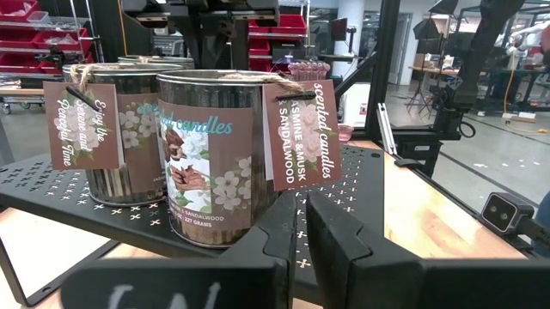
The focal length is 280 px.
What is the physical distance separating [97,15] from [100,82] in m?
4.759

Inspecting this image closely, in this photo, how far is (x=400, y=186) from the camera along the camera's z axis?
538mm

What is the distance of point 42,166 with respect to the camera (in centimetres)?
24.5

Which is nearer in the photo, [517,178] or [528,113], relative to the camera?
[517,178]

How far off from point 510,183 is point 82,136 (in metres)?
3.206

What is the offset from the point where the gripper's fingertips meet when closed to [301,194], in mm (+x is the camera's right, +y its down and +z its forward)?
(8, 10, 106)

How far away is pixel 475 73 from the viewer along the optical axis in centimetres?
76.3

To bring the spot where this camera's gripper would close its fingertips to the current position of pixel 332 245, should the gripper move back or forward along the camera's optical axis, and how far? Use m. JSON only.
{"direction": "back", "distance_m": 0.036}

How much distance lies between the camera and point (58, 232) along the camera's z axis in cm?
38.7

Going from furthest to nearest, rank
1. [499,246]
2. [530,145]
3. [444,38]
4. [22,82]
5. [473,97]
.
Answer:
[444,38] → [530,145] → [22,82] → [473,97] → [499,246]

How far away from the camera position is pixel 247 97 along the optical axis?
12.8 cm

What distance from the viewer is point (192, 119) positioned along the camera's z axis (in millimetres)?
131

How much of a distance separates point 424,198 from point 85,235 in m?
0.546

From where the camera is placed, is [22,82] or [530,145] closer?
[22,82]

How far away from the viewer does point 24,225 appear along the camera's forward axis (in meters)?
0.399

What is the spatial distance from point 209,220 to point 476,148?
157.63 inches

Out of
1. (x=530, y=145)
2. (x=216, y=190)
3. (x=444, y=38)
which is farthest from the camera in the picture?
(x=444, y=38)

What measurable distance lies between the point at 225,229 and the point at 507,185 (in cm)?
306.0

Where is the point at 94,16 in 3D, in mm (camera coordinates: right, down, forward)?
(-2541, -1949, 3814)

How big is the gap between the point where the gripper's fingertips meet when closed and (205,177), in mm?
55

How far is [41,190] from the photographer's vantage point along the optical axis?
209 millimetres

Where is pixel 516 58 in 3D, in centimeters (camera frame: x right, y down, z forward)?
(357.7, -147.1, 411.0)

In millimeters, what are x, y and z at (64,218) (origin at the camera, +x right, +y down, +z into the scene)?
(-145, 42, 188)

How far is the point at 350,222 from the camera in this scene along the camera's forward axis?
0.251ft

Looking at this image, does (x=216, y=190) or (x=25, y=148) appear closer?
(x=216, y=190)

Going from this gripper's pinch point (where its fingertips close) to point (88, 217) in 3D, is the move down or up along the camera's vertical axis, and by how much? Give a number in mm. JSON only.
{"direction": "down", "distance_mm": 20}

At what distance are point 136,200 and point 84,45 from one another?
487.2cm
